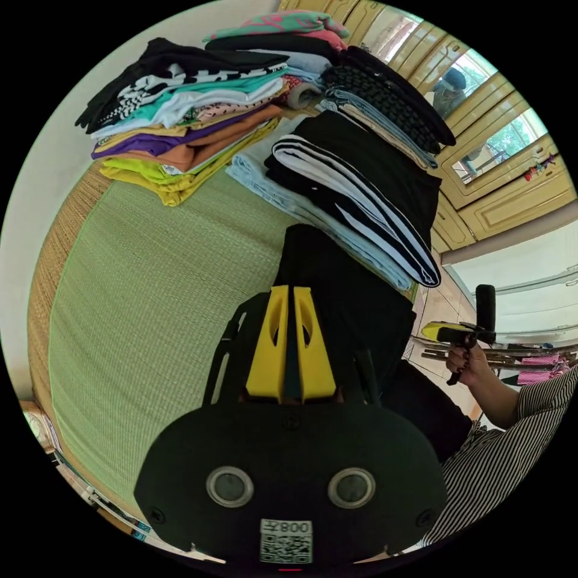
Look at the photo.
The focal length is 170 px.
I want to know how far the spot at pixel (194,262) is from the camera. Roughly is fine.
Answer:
24 cm.
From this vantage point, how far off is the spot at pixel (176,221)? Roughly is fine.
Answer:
24 cm.
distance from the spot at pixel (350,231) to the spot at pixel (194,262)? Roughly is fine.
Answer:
25 cm.
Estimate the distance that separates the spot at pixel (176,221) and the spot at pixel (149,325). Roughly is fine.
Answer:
18 cm.
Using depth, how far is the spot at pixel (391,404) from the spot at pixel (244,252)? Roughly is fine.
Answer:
39 cm.
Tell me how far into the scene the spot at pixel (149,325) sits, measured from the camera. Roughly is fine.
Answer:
21 cm.
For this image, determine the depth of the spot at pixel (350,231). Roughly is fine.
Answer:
25 cm.
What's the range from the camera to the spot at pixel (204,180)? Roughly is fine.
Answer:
26 cm.
